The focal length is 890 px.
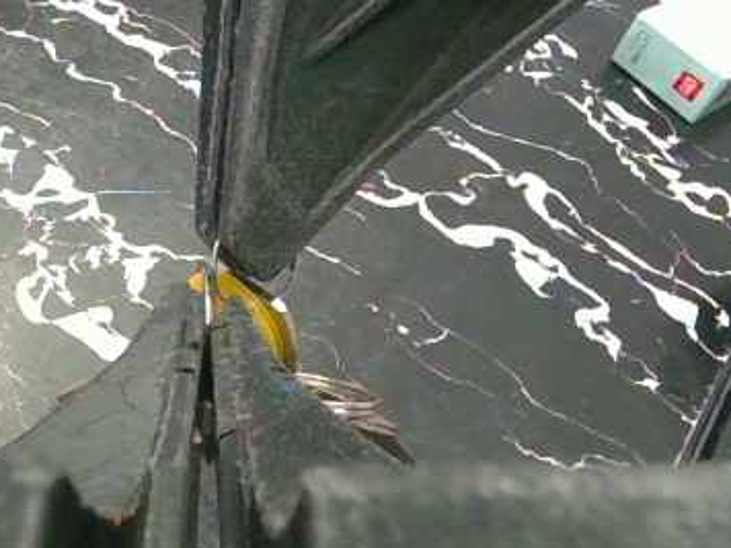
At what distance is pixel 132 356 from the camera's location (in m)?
0.107

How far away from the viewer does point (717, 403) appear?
36.6 centimetres

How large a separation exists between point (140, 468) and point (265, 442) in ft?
0.047

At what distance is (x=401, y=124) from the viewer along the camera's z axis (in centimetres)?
15.3

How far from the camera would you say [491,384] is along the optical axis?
33.8 cm

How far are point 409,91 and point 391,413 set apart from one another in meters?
0.181

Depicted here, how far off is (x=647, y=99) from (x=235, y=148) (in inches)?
15.25

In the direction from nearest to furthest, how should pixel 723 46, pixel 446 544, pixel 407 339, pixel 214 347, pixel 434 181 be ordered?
pixel 446 544
pixel 214 347
pixel 407 339
pixel 434 181
pixel 723 46

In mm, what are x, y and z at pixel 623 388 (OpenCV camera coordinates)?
(94, 42, 356)

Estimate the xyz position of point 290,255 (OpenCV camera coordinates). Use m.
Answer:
(-0.013, -0.003, 0.147)

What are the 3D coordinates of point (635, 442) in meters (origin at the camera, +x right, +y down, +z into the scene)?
(0.094, 0.059, 0.342)

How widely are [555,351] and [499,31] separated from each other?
21.8 centimetres

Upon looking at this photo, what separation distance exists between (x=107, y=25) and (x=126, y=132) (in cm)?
7.3

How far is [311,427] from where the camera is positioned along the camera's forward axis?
3.44 inches

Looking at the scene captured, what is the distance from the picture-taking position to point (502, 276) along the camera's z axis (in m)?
0.374

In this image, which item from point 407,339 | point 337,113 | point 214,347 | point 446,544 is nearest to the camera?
point 446,544

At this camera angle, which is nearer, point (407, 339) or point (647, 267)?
point (407, 339)

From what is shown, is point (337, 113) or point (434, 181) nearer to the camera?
point (337, 113)

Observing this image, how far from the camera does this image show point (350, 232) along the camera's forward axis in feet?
1.190

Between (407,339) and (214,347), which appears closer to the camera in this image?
(214,347)

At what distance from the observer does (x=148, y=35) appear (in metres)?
0.401

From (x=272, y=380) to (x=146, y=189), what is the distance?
0.258m

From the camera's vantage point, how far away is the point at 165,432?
8.6 cm
